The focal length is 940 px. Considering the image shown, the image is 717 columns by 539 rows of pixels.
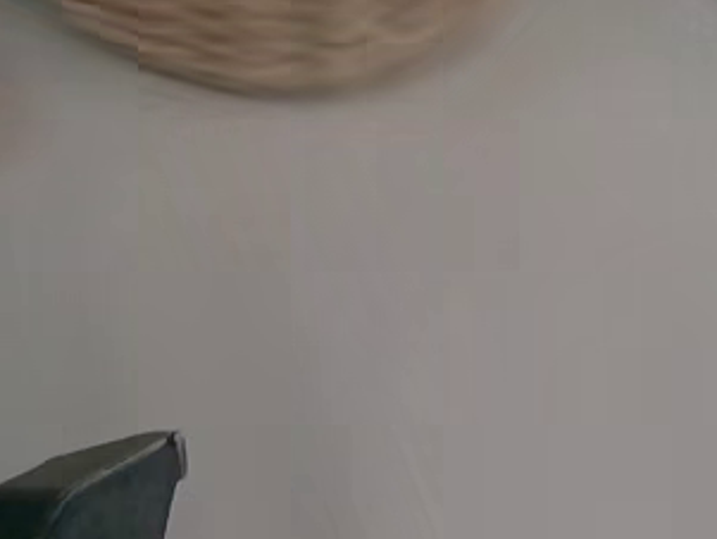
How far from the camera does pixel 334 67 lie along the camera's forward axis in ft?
1.093

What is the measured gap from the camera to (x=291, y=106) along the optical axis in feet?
1.173

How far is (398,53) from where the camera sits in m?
0.334

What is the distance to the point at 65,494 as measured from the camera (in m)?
0.073

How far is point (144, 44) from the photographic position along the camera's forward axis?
0.349 m

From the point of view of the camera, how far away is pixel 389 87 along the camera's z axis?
36.9 centimetres

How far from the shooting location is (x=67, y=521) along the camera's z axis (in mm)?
72

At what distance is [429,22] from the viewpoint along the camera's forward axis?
331mm
